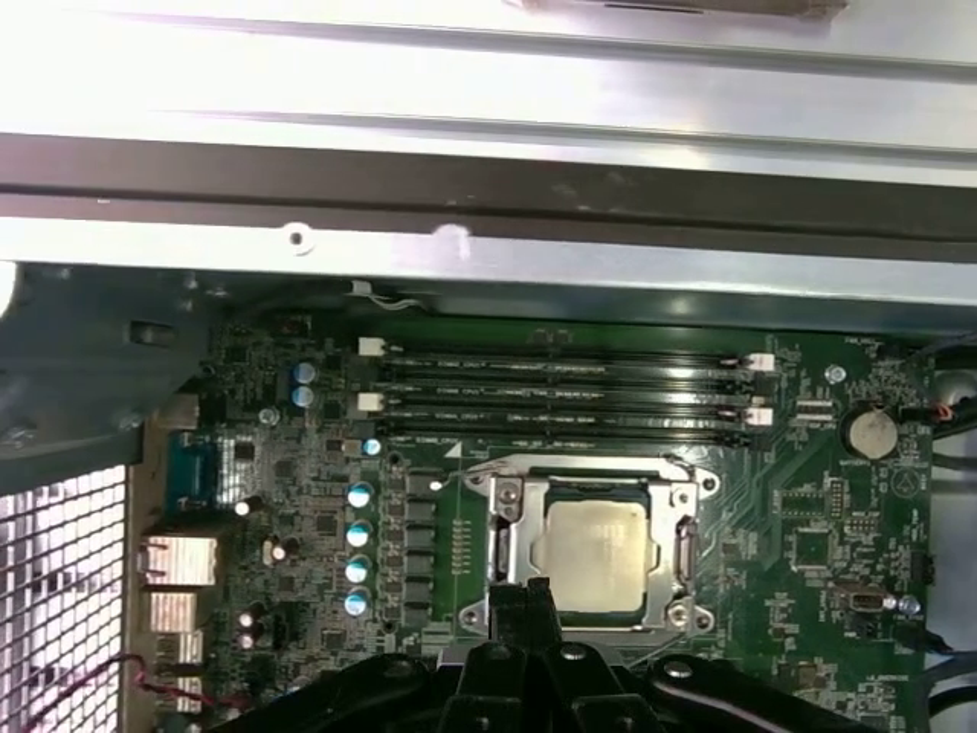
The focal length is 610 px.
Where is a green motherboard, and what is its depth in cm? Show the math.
Position in the image: (713, 489)
Edge pixels: (216, 499), (927, 535)
Span in the image = √((927 - 216)² + (535 - 499)²) = 712 px
Physical span ≈ 29.0 cm
Distance = focal length · physical span / span in the image = 610 · 29.0 / 712 = 24.8 cm
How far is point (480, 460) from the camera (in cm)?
23.9
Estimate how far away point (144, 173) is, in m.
0.088
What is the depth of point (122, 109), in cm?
25.5
